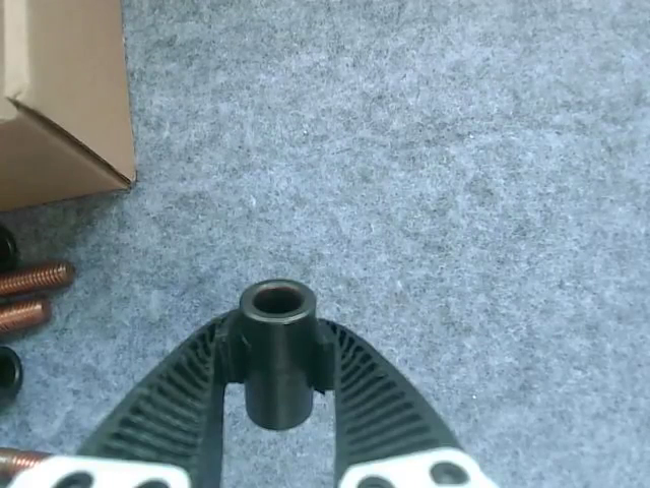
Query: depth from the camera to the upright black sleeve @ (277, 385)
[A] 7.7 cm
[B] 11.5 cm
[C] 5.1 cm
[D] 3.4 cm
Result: B
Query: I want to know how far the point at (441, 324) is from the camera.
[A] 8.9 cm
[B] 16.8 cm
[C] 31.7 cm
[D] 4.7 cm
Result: B
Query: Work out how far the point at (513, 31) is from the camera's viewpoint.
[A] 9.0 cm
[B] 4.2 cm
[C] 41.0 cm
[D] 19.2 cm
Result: D
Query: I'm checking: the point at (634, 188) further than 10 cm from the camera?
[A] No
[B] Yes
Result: B
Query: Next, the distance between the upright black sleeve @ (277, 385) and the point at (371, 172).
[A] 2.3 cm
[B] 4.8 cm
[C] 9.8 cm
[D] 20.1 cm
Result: C
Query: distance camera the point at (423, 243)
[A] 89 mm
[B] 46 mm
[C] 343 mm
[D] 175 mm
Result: D
